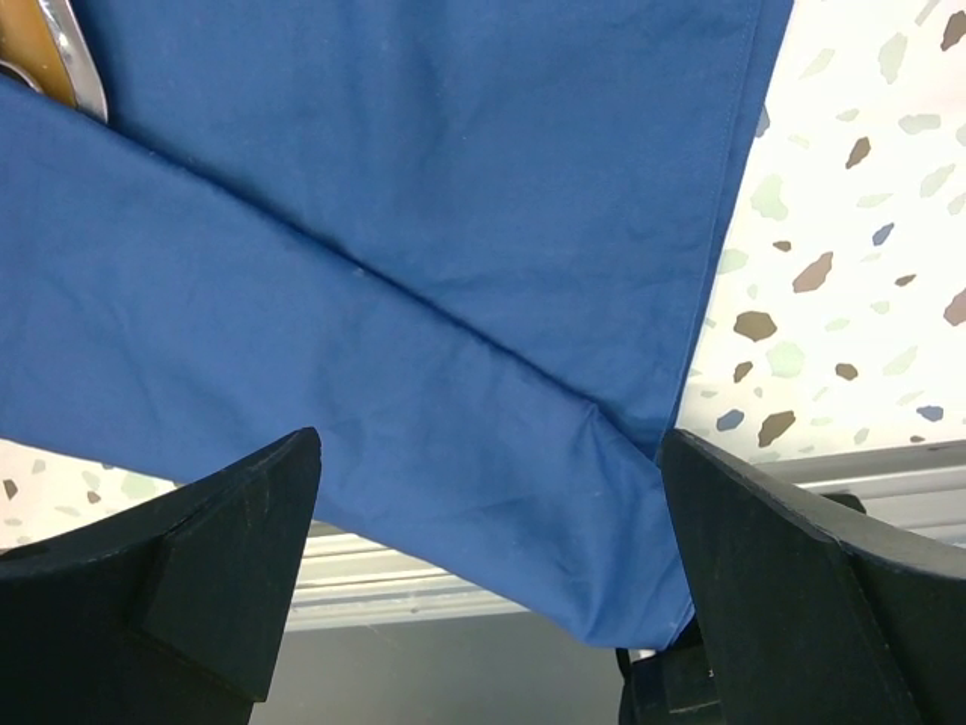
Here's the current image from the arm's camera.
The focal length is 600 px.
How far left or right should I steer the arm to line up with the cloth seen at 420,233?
32 mm to the left
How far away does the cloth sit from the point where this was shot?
260 mm
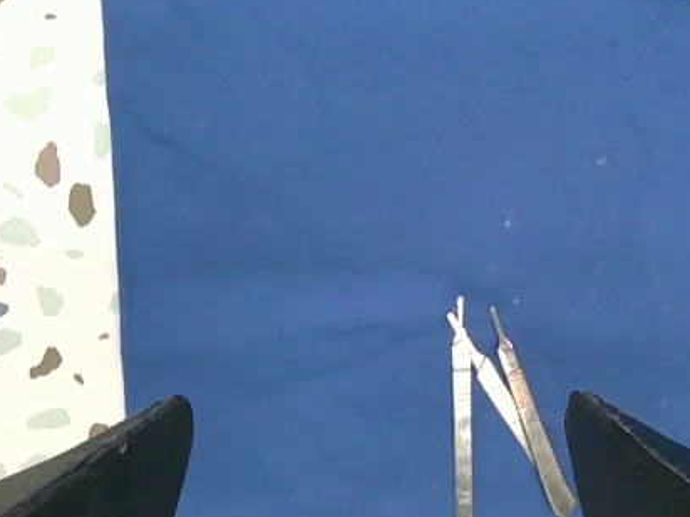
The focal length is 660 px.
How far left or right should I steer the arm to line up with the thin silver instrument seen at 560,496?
84 mm to the right
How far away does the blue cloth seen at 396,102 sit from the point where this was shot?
306 mm
